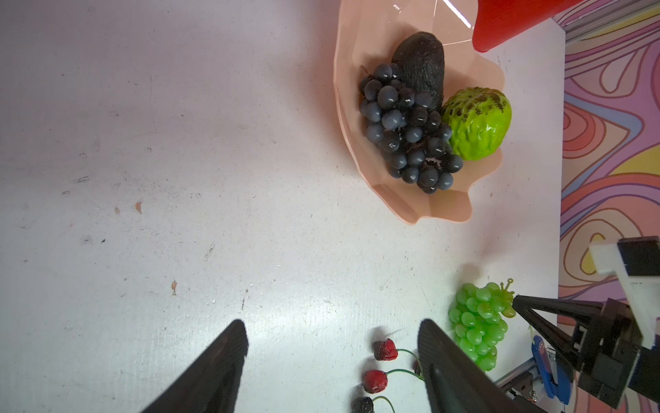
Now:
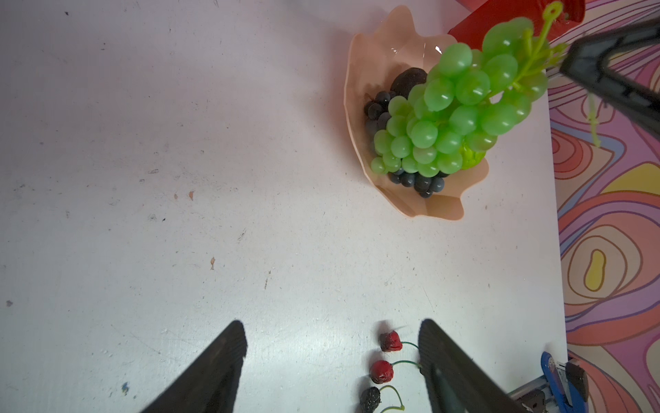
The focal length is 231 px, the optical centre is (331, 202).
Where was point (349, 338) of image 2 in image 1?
[341, 350]
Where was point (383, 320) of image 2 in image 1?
[378, 326]
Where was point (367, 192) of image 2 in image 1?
[362, 187]
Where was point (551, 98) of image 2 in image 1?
[567, 66]
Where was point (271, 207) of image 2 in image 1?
[245, 214]
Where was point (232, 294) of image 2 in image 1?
[201, 320]
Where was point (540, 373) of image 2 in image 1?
[530, 355]
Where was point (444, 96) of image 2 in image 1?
moved
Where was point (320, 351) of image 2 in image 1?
[308, 368]
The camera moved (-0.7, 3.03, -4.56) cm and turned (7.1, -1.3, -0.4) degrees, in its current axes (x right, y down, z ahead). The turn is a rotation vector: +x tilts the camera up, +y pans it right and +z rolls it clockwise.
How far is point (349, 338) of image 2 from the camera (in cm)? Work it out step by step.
In image 1: (341, 350)
Lens distortion: small, but non-square pixels can throw off triangulation
Depth ≈ 28.6 cm
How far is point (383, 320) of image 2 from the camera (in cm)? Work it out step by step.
In image 1: (378, 326)
Lens distortion: small, but non-square pixels can throw off triangulation
Depth ≈ 31.2 cm
